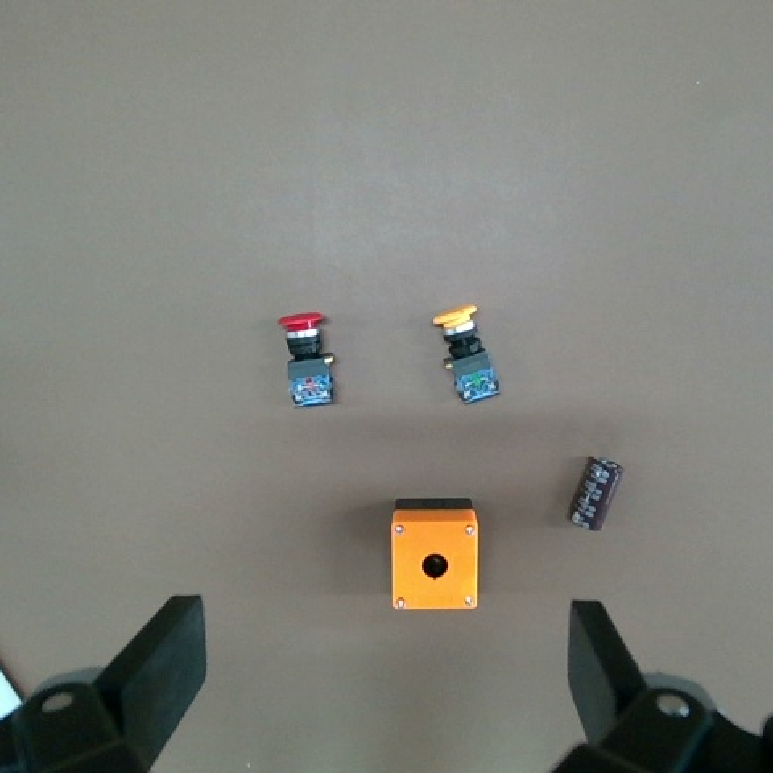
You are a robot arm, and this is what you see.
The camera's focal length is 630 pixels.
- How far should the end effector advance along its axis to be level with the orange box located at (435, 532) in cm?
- approx. 34.7 centimetres
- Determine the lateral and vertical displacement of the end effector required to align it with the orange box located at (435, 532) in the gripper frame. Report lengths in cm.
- right by 1.5 centimetres, down by 10.0 centimetres
